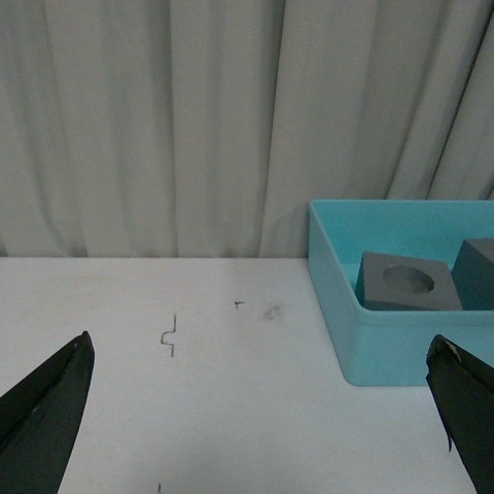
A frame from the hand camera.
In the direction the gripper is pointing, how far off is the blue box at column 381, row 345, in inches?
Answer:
8.1 in or so.
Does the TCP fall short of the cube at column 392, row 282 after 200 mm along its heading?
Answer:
yep
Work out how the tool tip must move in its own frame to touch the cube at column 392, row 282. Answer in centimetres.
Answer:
Shift 18.1 cm right, 17.6 cm down and 28.5 cm forward.
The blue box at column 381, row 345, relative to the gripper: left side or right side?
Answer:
Going by the photo, right.
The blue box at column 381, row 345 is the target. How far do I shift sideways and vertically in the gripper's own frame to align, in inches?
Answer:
You'd move 5.7 in right and 7.5 in down.
